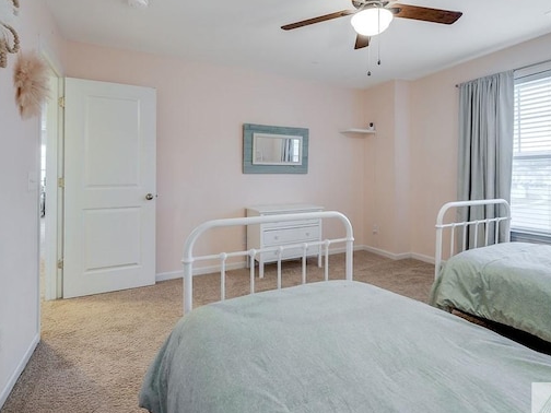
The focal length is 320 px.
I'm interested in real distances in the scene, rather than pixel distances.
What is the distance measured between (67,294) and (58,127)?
1505 mm

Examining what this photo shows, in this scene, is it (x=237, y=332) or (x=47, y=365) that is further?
(x=47, y=365)

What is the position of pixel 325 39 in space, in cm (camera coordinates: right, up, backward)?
(47, 157, -292)

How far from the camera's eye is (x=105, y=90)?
10.0ft

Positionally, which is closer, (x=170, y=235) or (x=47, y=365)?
(x=47, y=365)

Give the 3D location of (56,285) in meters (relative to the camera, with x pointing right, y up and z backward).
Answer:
(-1.96, -0.71, -3.00)

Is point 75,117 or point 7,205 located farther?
point 75,117

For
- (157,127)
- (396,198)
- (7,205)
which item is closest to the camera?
(7,205)

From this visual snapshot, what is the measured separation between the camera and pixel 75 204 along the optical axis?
3.00 m

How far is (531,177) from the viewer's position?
115 inches

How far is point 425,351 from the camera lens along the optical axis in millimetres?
932

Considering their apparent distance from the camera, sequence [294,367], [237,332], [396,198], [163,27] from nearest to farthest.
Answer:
[294,367]
[237,332]
[163,27]
[396,198]

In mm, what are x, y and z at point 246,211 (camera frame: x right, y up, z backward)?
(-346, -57, -3954)

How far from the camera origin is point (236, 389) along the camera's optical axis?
2.61ft

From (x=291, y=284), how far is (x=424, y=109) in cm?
280

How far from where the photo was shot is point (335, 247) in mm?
4589

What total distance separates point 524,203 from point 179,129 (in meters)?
3.65

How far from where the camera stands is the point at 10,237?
1.77 metres

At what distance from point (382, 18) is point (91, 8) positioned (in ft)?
7.14

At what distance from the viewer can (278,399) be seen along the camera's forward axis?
2.47ft

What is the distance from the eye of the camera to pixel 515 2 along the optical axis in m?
2.20

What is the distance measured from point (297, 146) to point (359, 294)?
308cm

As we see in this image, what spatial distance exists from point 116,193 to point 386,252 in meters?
3.38
